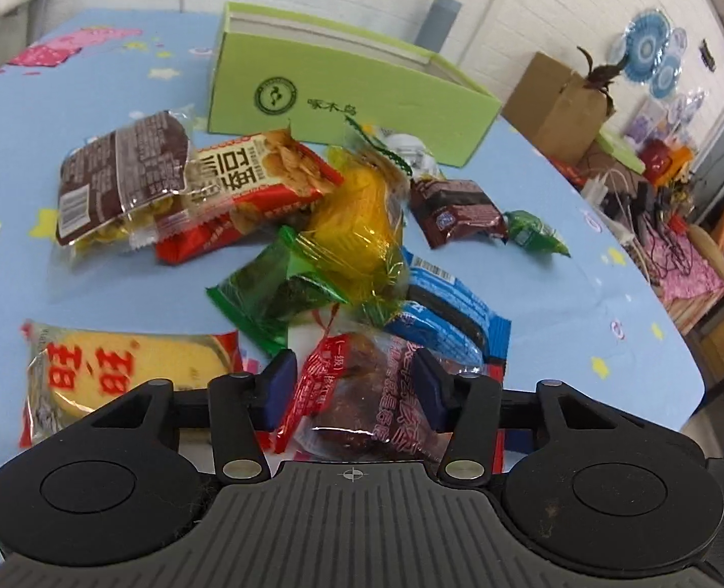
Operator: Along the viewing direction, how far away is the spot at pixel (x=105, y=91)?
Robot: 269 mm.
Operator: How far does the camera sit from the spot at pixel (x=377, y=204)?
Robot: 196 mm.
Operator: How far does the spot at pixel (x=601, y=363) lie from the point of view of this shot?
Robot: 278 mm.
